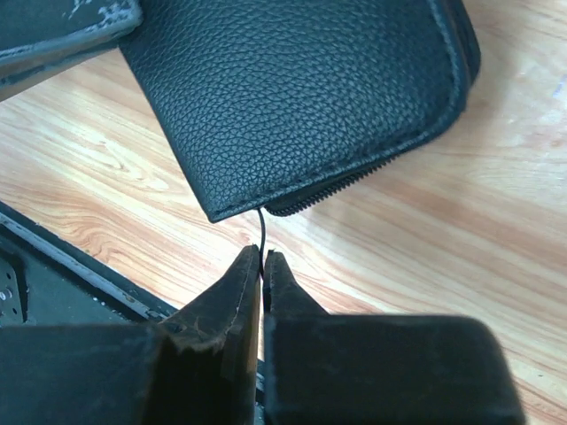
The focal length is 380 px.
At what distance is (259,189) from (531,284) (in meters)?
0.10

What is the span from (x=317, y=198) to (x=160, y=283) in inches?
5.78

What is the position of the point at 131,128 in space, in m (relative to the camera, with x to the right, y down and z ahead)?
(-0.082, -0.045, 0.204)

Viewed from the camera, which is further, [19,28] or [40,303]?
[40,303]

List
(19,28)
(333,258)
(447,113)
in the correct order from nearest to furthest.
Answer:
(447,113)
(19,28)
(333,258)

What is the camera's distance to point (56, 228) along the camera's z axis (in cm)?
27.4

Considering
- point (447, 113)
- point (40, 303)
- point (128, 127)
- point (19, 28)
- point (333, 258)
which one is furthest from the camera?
point (40, 303)

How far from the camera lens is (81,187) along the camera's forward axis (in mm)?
243

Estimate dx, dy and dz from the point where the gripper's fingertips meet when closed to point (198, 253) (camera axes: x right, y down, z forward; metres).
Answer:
(-0.041, 0.006, 0.064)

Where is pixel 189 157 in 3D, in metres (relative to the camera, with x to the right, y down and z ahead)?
(-0.034, -0.020, 0.139)

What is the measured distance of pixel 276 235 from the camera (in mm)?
184

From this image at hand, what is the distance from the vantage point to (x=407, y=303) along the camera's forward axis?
16.4 centimetres

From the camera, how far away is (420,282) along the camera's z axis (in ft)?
0.52

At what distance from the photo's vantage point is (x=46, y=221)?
0.28 m

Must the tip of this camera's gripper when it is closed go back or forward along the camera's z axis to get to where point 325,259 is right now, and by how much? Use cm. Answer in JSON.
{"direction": "forward", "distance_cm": 2.6}

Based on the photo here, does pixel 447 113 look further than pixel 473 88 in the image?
No

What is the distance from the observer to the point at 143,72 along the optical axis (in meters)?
0.14

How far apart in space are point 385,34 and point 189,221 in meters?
0.14

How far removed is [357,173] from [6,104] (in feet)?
0.83

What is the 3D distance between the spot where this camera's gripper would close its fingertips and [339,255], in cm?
3.9

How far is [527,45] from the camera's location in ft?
0.38

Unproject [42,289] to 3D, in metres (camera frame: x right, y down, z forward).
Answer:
(-0.203, 0.065, 0.316)

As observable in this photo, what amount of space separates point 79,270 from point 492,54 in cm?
29.8

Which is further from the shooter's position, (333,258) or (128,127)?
(128,127)

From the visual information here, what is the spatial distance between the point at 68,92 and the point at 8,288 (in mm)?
209

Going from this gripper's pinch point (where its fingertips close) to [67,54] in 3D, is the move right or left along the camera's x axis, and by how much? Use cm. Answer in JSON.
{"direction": "left", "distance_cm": 7.0}

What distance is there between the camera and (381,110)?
10.8cm
